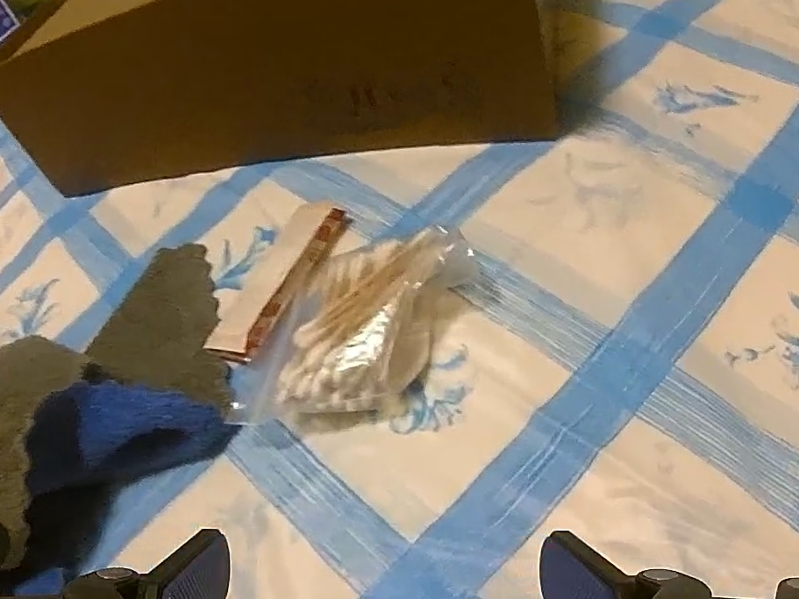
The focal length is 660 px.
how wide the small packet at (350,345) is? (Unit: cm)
About 9.1 cm, judging by the image.
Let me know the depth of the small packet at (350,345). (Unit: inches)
It's roughly 9.5 in from the lens.
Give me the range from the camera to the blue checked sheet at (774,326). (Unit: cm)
21.7 cm.
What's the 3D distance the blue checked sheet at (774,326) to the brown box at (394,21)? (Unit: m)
Roughly 0.205 m.
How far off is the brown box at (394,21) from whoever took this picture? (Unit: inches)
Looks like 10.3 in.
